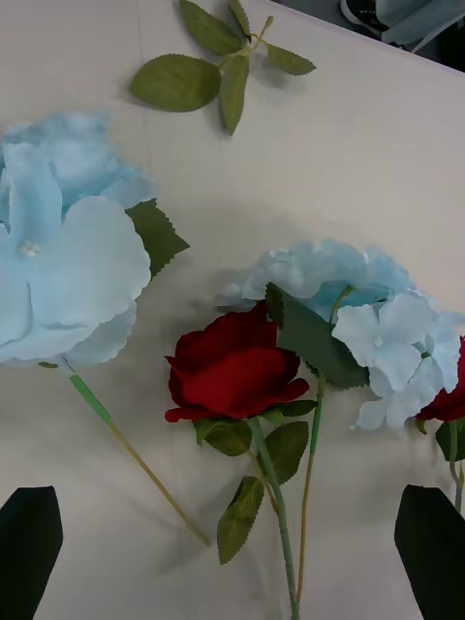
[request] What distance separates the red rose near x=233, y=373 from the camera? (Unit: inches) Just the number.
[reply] 8.3
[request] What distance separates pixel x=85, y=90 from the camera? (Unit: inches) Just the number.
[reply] 9.9
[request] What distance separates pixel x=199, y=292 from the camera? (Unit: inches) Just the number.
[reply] 10.9
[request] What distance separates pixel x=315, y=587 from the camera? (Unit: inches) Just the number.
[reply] 11.9
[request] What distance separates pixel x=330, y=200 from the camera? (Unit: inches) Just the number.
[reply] 13.5
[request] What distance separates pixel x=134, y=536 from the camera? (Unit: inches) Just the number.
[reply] 9.6
